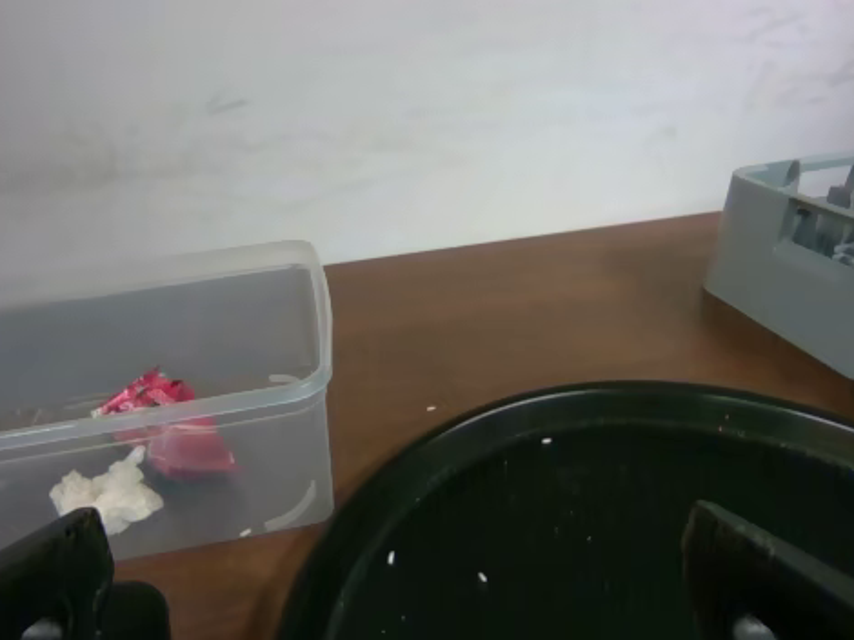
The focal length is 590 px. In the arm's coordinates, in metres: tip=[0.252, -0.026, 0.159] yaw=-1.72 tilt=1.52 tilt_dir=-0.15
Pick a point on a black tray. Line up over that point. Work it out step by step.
Black tray: pixel (496, 548)
Going straight down, the gripper lands: below the picture
Offset right in the picture ≈ 0.038 m
Offset up in the picture ≈ 0.137 m
Picture right, in the arm's axes = (cos(yaw), sin(yaw)) = (cos(-1.72), sin(-1.72)) = (-0.149, -0.989)
Picture up, in the arm's axes = (-sin(yaw), cos(yaw)) = (0.989, -0.149)
Move = offset right * picture right + offset up * picture up = 0.038 * (-0.149, -0.989) + 0.137 * (0.989, -0.149) = (0.130, -0.058) m
Goal = tip + move = (0.252, -0.026) + (0.130, -0.058) = (0.382, -0.084) m
Length of the move = sqrt(0.130^2 + (-0.058)^2) = 0.142 m
Lined up already (within 0.02 m)? 0.142 >= 0.02, so no
